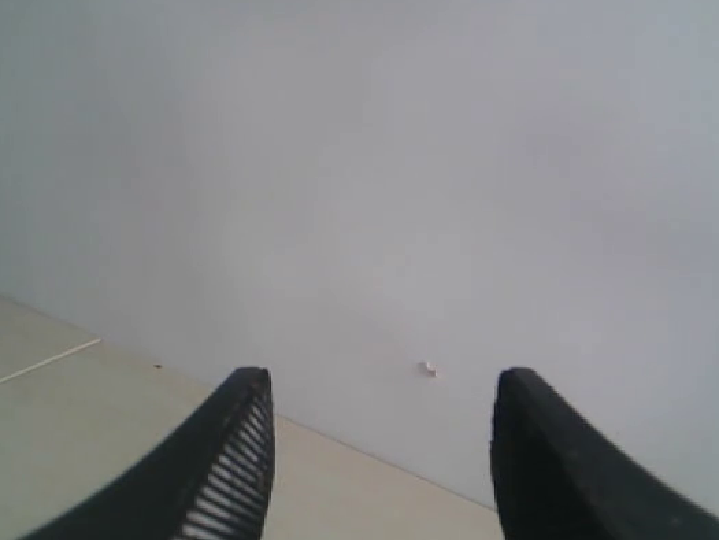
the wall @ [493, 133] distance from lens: 532 millimeters
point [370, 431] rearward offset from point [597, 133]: 225 millimeters
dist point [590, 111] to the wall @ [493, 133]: 77 millimeters
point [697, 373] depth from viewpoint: 517 millimeters
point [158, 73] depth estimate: 695 millimeters
